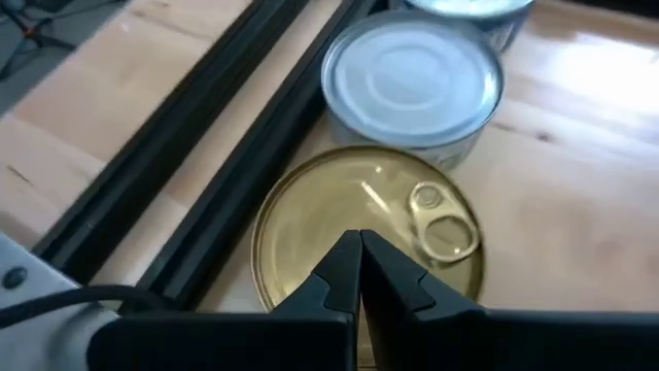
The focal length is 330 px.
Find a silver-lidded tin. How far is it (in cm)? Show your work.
Pixel: (413, 76)
Opposite edges: (324, 64), (497, 105)
Size in pixels = √((497 - 324)² + (105 - 64)²) = 178 px
Real size ≈ 8.6 cm
Depth = focal length · real size / size in pixels = 330 · 8.6 / 178 = 15.9 cm
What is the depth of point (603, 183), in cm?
15.8
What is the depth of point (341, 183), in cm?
14.8
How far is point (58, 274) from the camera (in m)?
0.137
